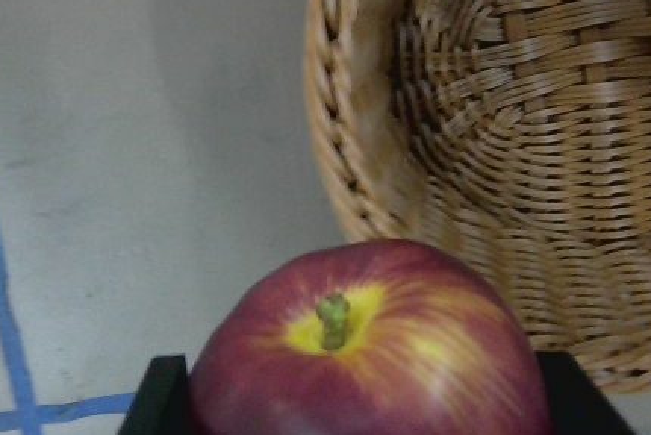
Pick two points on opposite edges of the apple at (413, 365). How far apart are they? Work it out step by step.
Physical span ≈ 6.7 cm
Edges: (194, 365), (536, 365)
Apparent span = 536 − 194 = 342 px
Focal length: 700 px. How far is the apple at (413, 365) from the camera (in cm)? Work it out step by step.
Depth = focal length × physical span / apparent span = 700 × 6.7 / 342 = 13.7 cm
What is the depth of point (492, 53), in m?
0.296
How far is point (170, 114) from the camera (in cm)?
30.1
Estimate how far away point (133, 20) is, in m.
0.294
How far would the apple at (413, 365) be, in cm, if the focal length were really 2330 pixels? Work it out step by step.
Depth = focal length × physical span / apparent span = 2330 × 6.7 / 342 = 45.6 cm
